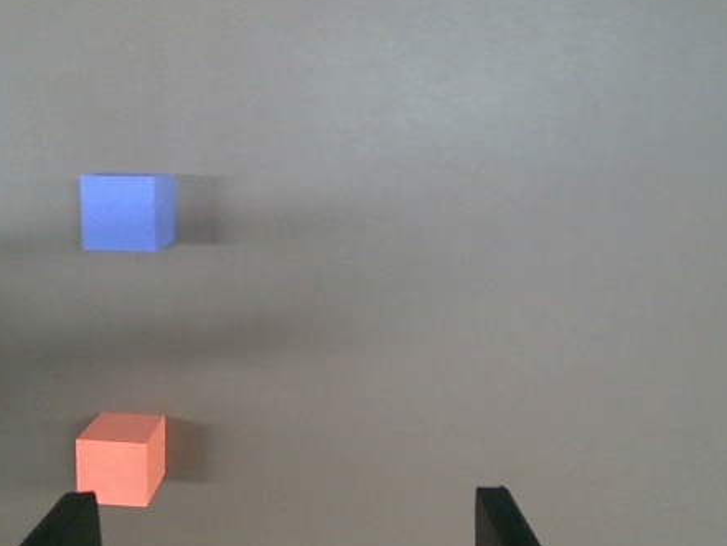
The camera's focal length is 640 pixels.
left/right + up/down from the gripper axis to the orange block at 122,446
Left by 0.165 m / down by 0.137 m.
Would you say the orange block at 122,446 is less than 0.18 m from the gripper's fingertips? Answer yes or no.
No.
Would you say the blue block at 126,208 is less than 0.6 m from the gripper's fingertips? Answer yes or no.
Yes.
